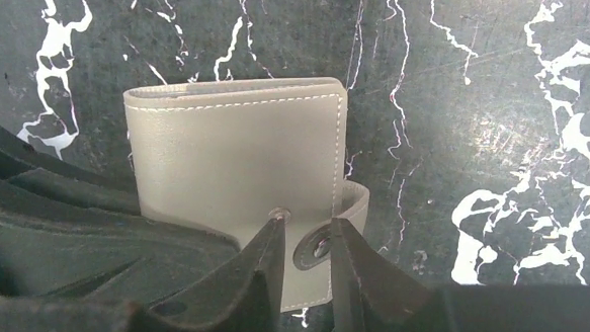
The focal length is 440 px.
The remaining forward travel before the fingers are even with the card holder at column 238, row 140 is 0.026 metres.
Horizontally, the card holder is offset from the gripper to the left.
